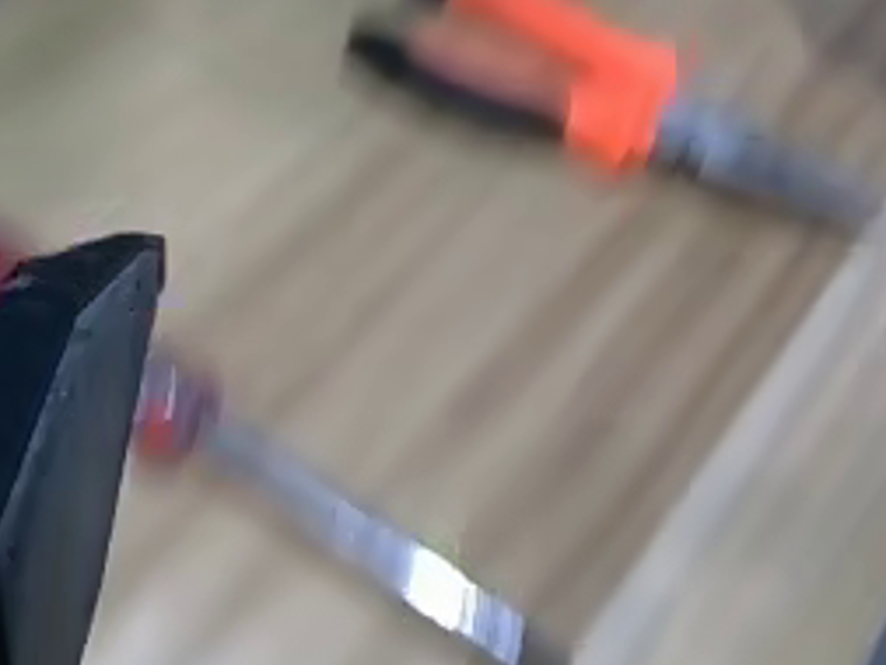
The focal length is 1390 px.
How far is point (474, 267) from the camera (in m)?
0.356
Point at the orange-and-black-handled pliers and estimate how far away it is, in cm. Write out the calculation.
Position in the image: (492, 43)
Endpoints: (400, 5), (865, 191)
Size in pixels = sqrt((865 - 400)^2 + (191 - 5)^2) = 501 px
True size: about 14.8 cm
Depth = focal length * true size / size in pixels = 1390 * 14.8 / 501 = 41.1 cm
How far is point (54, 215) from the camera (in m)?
0.354
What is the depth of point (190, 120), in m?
0.380
